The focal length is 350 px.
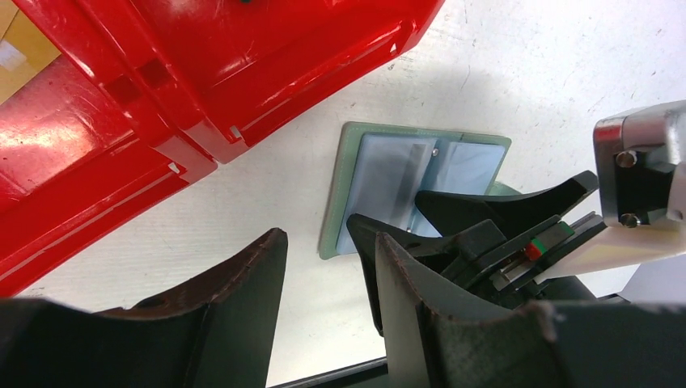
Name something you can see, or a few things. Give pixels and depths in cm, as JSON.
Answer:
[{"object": "tray", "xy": [121, 162], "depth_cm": 15.6}]

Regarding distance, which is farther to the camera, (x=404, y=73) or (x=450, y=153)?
(x=450, y=153)

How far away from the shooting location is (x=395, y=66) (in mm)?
221

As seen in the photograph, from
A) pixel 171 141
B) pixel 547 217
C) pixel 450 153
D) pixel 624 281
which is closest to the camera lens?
pixel 171 141

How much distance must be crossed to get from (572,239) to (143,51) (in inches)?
6.99

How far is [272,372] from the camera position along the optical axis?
0.311 meters

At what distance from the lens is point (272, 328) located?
12.3cm

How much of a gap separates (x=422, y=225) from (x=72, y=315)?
0.276 m

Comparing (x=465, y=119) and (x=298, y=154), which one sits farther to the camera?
(x=465, y=119)

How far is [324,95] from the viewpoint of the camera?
0.557 ft

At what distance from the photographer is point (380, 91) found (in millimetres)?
224

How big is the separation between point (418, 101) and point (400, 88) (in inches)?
0.73

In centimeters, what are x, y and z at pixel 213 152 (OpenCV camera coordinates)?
(-5.1, -1.9, 14.1)

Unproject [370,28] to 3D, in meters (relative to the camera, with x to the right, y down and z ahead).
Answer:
(0.014, -0.078, 0.160)

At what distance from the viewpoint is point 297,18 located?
177 mm

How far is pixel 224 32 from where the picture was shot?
166 mm

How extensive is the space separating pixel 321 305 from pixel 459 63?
0.707 feet

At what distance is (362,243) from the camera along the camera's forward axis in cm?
23.1
